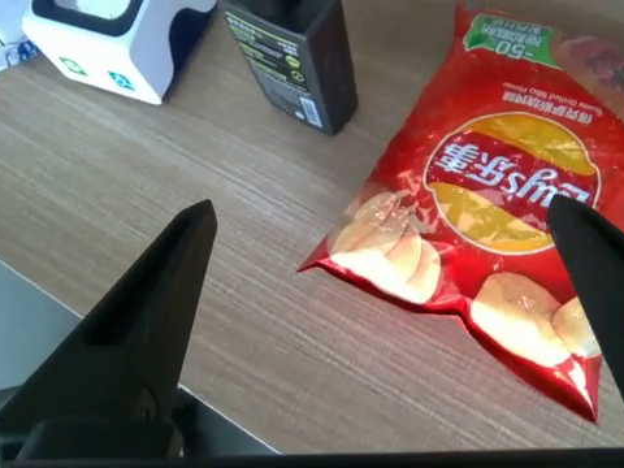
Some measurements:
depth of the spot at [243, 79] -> It's roughly 34 cm from the lens.
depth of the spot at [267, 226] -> It's roughly 30 cm from the lens.
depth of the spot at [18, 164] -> It's roughly 35 cm from the lens.
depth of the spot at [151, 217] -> It's roughly 32 cm from the lens.
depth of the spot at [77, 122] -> It's roughly 35 cm from the lens.
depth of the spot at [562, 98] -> It's roughly 21 cm from the lens.
